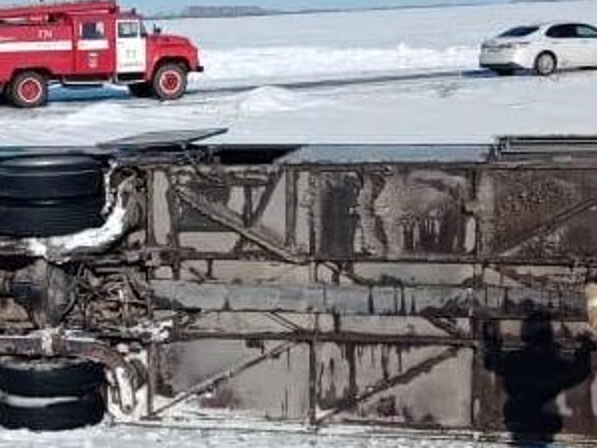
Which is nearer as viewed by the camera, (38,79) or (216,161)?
(216,161)

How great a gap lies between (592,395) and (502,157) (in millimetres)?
1677

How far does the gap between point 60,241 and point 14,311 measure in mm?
654

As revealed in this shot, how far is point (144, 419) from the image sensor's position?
27.5 feet

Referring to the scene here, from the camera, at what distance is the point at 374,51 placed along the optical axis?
47468mm

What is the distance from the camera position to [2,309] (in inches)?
338

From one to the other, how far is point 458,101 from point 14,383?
20.8m

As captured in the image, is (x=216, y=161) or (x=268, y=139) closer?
(x=216, y=161)

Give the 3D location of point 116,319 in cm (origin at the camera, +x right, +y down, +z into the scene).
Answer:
(-130, 67, 853)

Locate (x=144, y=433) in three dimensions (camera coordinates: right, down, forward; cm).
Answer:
(-105, 141, 821)

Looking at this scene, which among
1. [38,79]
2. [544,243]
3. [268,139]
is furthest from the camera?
[38,79]

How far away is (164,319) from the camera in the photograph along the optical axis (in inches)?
331

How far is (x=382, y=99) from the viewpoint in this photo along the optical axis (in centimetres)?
2784

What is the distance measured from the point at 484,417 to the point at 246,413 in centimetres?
159

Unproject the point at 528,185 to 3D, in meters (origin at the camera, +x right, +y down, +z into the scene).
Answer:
(1.52, -0.27, 8.04)

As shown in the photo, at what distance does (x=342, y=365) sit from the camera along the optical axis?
26.9 feet

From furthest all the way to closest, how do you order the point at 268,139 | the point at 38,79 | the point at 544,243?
the point at 38,79 > the point at 268,139 > the point at 544,243

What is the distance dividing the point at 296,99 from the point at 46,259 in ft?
64.4

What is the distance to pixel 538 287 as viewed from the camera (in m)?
8.00

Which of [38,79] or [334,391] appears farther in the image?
[38,79]

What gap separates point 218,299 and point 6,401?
5.22 ft

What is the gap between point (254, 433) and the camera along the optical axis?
8250 millimetres

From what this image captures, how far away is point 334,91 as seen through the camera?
2970 centimetres
